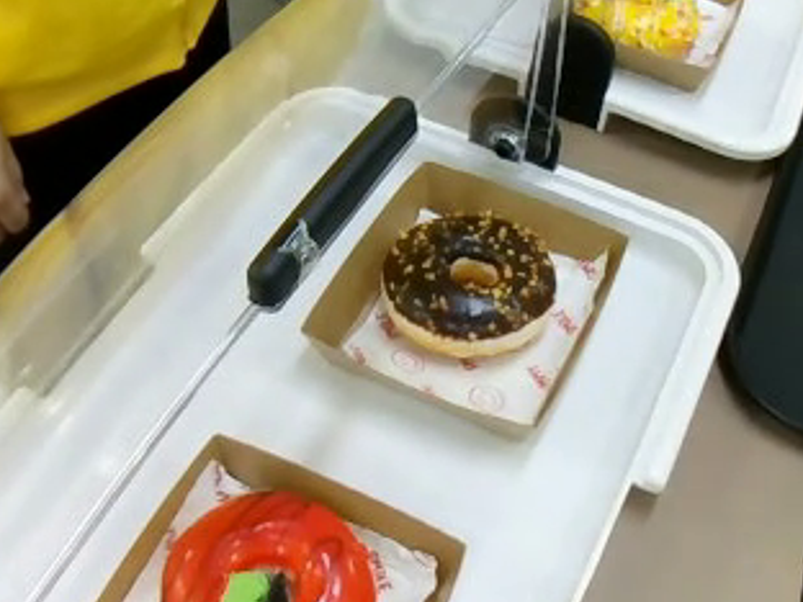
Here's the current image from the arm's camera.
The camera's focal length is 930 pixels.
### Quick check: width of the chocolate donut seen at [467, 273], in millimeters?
91mm

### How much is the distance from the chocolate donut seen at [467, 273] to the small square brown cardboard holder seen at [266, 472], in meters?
0.155m

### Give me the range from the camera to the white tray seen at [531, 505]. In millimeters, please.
446mm

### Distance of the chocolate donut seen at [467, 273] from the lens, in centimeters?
50.0cm

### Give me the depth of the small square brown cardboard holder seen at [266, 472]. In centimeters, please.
41.6cm

